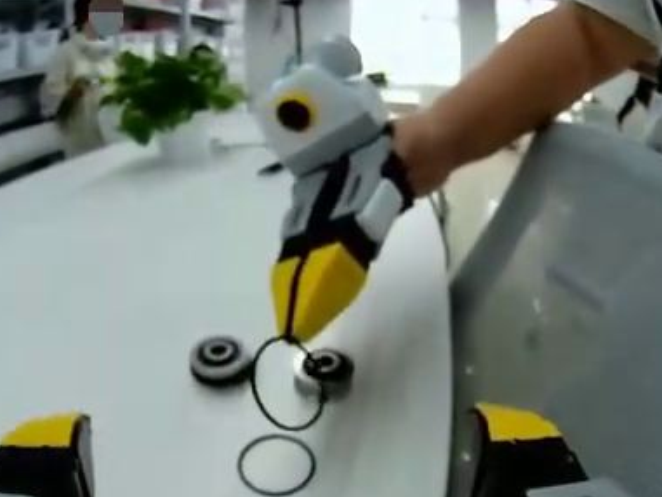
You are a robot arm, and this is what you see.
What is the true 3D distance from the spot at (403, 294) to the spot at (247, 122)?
approximately 1.396 m
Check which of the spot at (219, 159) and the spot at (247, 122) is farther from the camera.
the spot at (247, 122)
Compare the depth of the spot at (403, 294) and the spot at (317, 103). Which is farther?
the spot at (403, 294)
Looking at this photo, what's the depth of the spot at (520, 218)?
approximately 0.311 m
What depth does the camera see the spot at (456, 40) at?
approximately 4.266 m
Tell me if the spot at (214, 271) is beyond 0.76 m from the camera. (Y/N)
N
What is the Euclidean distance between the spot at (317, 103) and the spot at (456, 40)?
approximately 5.190 m
